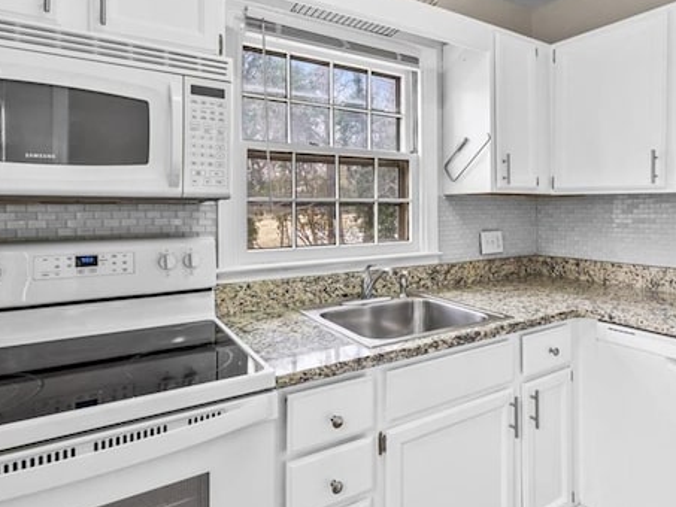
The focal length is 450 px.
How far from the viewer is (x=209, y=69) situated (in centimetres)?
127

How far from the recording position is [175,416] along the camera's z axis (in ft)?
3.08

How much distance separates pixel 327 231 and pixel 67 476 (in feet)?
4.47

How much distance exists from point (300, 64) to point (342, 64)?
214 millimetres

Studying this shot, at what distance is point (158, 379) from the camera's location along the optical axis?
1.04 meters

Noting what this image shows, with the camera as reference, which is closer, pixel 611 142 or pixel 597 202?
pixel 611 142

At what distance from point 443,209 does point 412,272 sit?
38cm

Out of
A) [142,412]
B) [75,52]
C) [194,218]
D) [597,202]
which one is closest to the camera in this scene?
[142,412]

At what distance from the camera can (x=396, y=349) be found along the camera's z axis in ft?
4.24

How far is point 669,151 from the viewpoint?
69.6 inches

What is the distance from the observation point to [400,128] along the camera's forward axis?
7.25 feet

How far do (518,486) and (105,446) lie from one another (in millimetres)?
1422

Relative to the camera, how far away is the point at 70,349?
124 centimetres

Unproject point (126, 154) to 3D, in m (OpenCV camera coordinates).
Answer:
(-0.56, -0.27, 1.19)

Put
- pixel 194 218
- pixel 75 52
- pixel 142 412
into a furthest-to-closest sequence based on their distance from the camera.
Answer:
pixel 194 218
pixel 75 52
pixel 142 412

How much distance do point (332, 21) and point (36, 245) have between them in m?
1.32

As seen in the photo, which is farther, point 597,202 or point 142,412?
point 597,202

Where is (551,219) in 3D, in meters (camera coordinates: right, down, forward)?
(1.26, -0.20, 2.59)

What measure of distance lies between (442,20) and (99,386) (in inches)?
72.1

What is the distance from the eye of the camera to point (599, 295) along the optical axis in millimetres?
2008

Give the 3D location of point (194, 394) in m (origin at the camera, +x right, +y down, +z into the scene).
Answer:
(-0.30, 0.30, 0.97)

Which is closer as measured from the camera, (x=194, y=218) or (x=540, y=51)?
(x=194, y=218)

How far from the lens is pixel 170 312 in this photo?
4.78 feet
